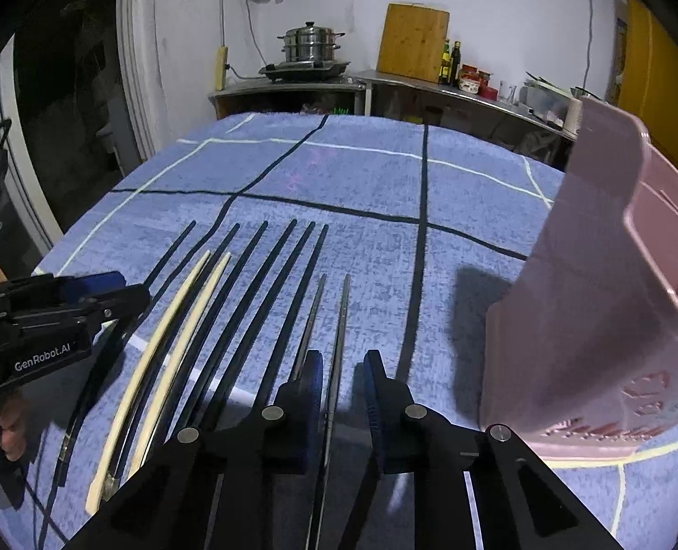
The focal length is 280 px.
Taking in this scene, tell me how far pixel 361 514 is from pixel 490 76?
5.289ft

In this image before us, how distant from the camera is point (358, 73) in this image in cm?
99.0

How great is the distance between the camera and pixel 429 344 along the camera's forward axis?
140mm

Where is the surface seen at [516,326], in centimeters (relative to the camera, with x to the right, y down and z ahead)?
(8.6, 2.4, 11.4)

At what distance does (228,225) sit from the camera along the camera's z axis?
211mm

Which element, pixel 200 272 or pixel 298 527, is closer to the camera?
pixel 298 527

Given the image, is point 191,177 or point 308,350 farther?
point 191,177

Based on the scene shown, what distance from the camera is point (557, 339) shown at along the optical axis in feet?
0.242

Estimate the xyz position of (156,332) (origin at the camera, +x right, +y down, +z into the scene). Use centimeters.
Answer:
(-11.1, 3.3, 14.0)

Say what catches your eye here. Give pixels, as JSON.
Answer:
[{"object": "pink utensil holder", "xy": [614, 304]}]

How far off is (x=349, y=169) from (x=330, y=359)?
21.1 cm

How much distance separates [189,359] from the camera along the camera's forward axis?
0.130 m

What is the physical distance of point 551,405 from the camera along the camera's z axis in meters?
0.071

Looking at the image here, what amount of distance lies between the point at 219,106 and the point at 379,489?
1466mm

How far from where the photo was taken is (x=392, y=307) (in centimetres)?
15.6

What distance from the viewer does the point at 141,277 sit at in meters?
0.171

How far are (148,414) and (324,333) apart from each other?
0.107 m
